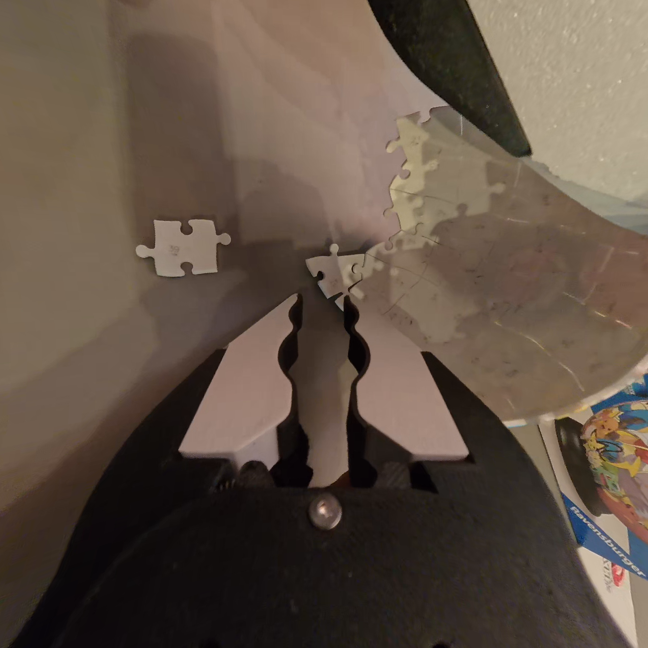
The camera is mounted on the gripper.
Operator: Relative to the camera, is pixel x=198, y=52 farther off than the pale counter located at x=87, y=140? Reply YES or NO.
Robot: YES.
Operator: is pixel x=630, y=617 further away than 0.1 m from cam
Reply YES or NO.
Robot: YES.
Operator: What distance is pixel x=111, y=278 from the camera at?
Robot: About 12.4 cm.
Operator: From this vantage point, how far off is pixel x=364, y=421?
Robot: About 7.1 cm.
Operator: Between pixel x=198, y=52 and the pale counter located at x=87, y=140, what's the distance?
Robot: About 7.8 cm.
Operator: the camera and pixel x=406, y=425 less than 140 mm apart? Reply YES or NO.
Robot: YES.
